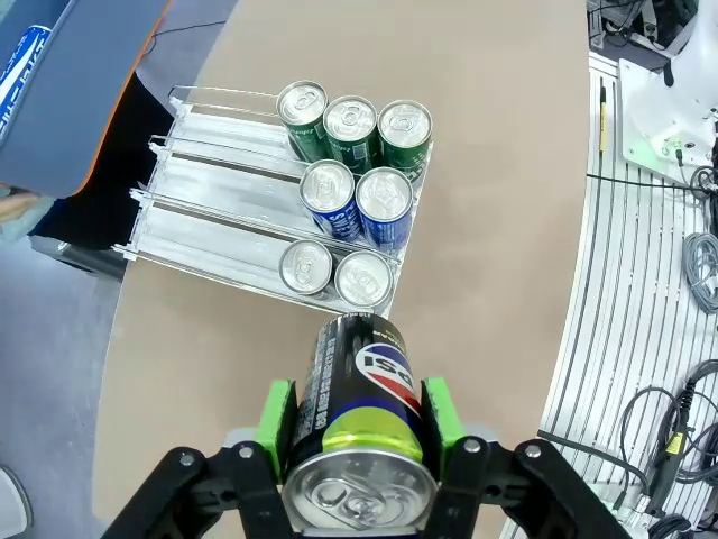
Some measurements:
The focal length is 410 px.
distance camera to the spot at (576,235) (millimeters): 476
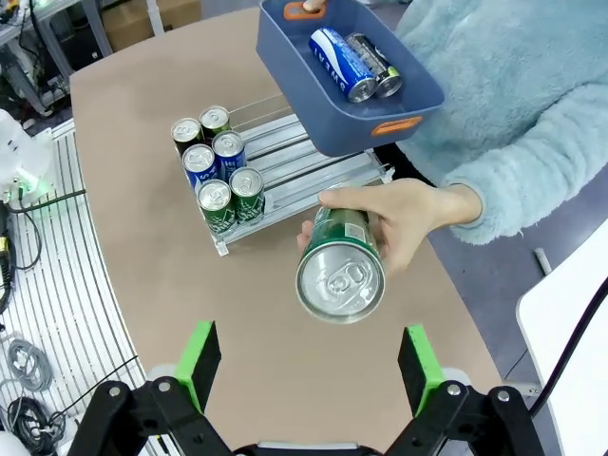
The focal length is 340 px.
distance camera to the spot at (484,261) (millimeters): 1657
